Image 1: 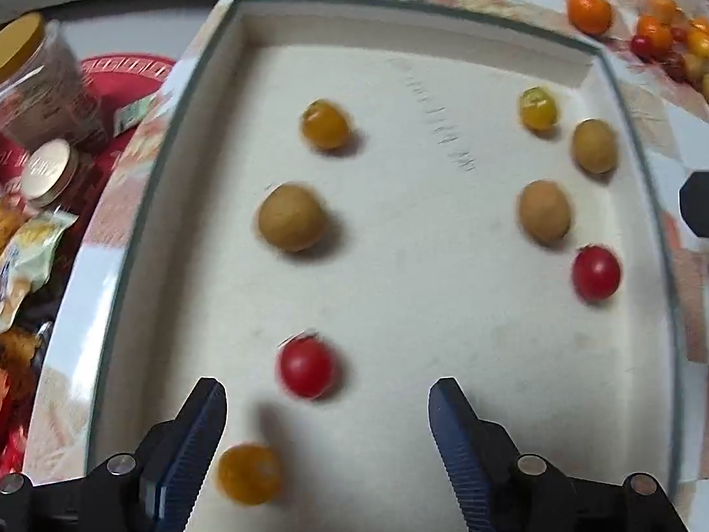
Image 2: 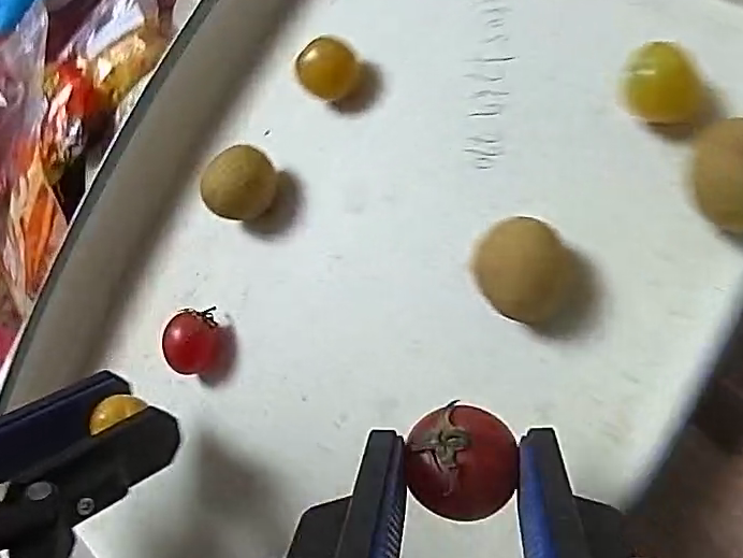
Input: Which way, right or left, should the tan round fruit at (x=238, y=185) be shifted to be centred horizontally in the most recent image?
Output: right
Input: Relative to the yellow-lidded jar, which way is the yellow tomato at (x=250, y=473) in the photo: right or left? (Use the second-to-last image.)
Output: right
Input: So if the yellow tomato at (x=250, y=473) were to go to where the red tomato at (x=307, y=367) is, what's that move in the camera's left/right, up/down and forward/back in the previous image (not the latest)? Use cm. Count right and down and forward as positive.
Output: [1.8, -3.3, 1.1]
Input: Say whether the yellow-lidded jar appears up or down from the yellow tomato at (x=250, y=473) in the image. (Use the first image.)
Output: up
